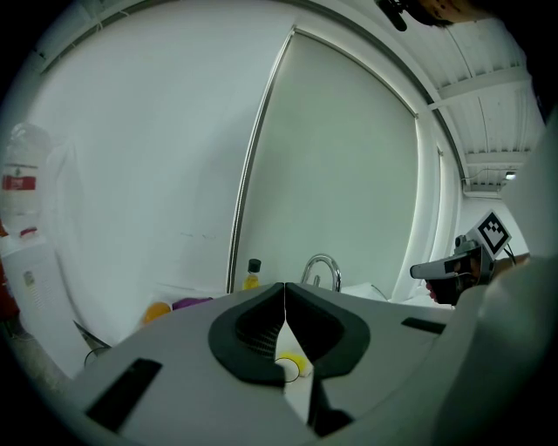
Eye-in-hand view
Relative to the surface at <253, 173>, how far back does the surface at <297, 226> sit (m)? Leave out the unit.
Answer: 0.088
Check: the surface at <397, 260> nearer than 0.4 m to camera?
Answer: no
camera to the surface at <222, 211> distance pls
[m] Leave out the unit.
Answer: 0.384
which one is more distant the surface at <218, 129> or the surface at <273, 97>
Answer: surface at <273, 97>
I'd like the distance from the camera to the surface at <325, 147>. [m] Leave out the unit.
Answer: 0.630
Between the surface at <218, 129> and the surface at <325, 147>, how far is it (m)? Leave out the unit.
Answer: 0.529
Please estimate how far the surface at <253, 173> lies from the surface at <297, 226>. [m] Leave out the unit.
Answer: 0.318
